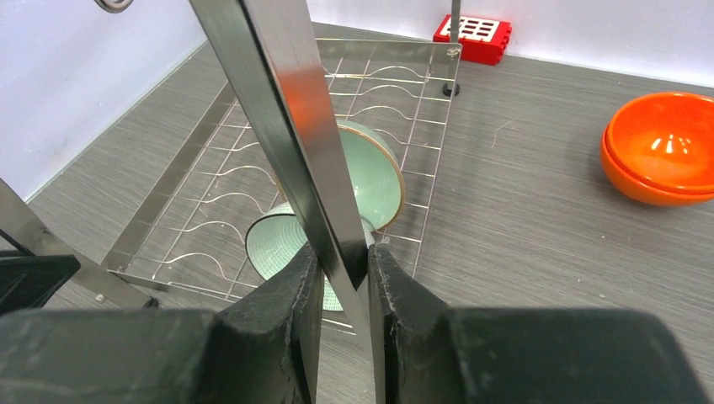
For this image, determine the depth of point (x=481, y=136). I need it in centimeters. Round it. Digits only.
45
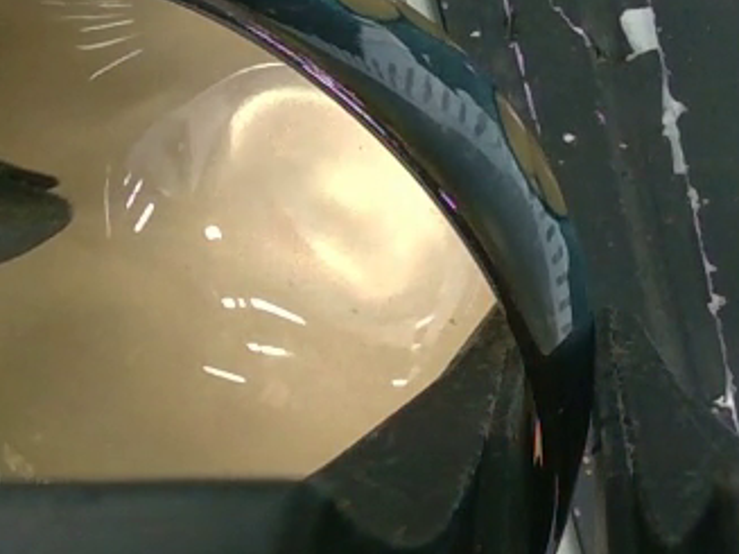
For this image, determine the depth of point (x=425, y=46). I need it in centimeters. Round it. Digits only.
12
